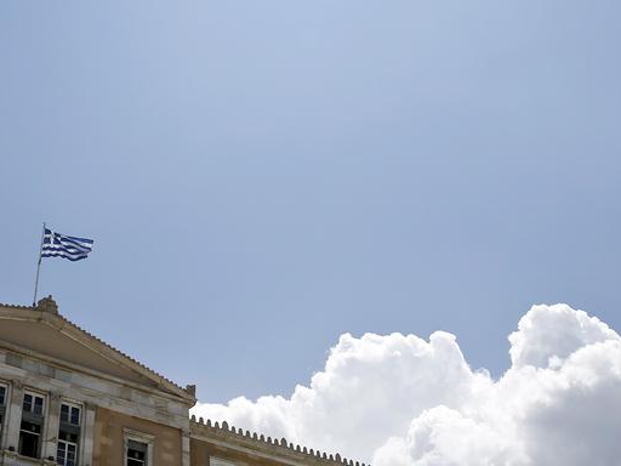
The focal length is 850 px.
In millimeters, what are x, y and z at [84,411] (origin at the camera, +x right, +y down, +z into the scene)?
(-7846, 6175, 28839)

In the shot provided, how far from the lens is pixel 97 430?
94.3ft

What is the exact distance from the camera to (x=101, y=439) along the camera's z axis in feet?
94.0

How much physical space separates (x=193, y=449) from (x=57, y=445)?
5.64 meters

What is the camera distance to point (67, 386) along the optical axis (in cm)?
2882

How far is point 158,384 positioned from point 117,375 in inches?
65.2

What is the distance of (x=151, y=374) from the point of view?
31334 mm

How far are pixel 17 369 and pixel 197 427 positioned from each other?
7.27 metres

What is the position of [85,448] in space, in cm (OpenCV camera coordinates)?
(-758, 722, 2801)

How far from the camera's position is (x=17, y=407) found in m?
27.2

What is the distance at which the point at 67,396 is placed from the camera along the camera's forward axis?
1129 inches

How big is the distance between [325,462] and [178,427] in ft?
23.7

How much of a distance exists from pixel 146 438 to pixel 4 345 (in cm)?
603

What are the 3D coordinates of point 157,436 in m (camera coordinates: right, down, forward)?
(-5.56, 7.30, 30.22)

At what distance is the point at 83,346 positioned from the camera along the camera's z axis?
99.0ft

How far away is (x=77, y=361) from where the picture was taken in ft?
97.9

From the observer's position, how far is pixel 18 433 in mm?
26712

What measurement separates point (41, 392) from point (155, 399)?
4481 mm
